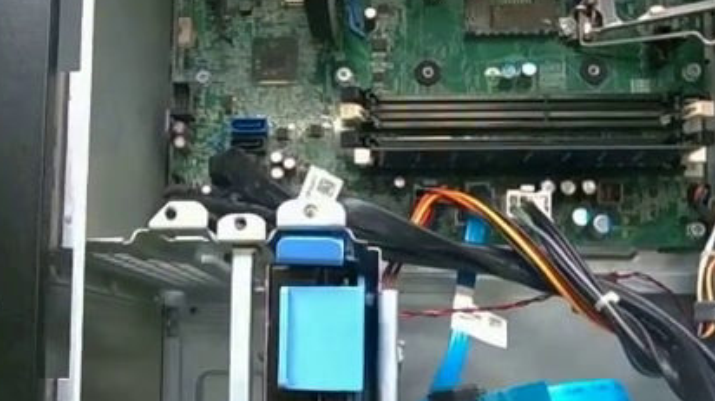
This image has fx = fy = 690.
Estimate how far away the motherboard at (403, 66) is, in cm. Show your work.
Real size ≈ 24.3 cm
Endpoints: (174, 66), (705, 66)
Apparent size = 705 − 174 = 531 px
Distance = focal length × real size ÷ apparent size = 690 × 24.3 ÷ 531 = 31.6 cm
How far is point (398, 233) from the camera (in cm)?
24.8
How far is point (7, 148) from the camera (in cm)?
16.5
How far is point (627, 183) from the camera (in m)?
0.306
